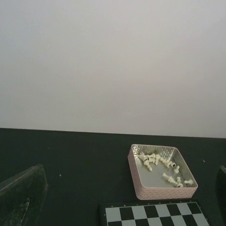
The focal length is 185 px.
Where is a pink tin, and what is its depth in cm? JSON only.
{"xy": [161, 190], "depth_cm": 48.1}
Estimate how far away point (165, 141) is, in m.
0.77
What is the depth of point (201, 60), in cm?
67.4
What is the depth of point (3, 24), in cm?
47.2
